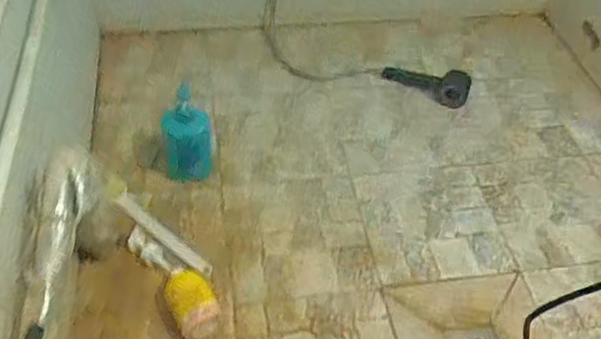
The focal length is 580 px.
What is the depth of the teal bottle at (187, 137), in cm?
130.6
